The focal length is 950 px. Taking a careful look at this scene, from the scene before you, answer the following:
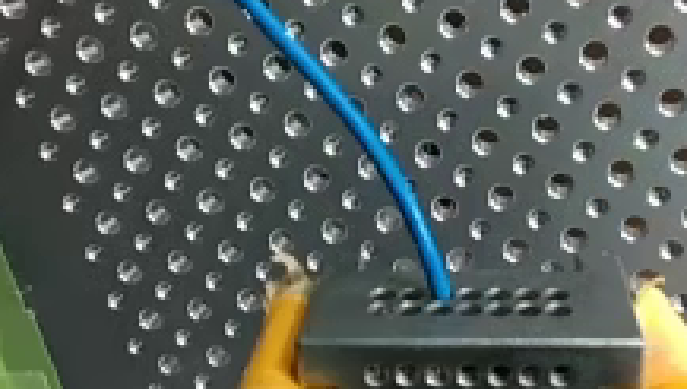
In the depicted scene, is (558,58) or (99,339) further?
(99,339)

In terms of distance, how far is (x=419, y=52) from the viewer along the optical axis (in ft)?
0.974

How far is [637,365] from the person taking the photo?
108 mm

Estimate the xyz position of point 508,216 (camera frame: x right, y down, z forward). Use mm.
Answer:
(54, 7, 310)

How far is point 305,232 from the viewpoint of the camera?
0.332 metres

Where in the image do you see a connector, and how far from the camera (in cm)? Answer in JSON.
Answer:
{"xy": [470, 330], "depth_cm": 11.2}

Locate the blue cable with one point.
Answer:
(264, 17)

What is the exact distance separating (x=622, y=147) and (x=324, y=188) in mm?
100

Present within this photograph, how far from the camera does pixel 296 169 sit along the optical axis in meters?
0.323

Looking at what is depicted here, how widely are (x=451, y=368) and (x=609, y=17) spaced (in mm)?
195

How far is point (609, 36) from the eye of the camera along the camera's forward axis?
0.919 feet

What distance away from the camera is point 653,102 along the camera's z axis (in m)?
0.284

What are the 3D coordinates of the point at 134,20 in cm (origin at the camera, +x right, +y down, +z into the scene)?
(-6.7, -5.6, 31.7)

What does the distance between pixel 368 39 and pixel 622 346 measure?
0.671 ft

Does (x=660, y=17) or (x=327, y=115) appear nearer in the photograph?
(x=660, y=17)

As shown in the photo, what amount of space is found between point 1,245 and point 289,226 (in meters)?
0.110

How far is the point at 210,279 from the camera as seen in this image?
35.0 cm

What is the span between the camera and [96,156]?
1.117 feet
